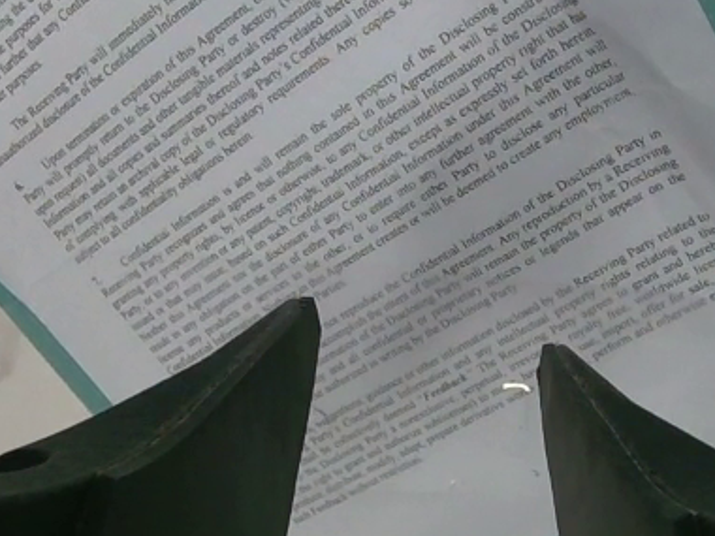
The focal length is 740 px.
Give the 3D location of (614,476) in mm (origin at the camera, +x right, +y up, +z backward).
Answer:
(30, -24, -82)

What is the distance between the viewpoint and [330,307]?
21.6cm

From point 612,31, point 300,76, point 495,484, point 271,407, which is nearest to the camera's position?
point 271,407

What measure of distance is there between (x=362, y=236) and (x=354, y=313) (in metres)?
0.02

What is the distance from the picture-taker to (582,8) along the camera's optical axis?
16.9cm

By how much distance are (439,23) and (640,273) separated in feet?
0.28

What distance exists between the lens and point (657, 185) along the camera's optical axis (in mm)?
181

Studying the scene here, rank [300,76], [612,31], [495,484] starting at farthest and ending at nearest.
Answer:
1. [495,484]
2. [300,76]
3. [612,31]

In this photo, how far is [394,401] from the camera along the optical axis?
0.731 ft

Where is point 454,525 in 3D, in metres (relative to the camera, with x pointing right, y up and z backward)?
(0.031, -0.083, -0.235)

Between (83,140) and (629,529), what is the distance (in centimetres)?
18.6

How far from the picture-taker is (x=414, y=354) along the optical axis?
0.707 ft

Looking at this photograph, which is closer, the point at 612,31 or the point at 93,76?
the point at 612,31

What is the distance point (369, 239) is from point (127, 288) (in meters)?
0.08

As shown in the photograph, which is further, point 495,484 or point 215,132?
point 495,484

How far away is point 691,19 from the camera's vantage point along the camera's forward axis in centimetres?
16.0

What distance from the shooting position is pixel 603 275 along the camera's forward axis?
19.4 centimetres

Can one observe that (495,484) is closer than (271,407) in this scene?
No

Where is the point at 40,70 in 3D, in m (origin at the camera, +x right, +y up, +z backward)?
(-0.085, 0.054, -0.211)

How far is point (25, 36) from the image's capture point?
20.8 cm

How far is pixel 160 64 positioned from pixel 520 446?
0.487ft

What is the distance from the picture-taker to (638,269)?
0.19 metres

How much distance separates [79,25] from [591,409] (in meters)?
0.17
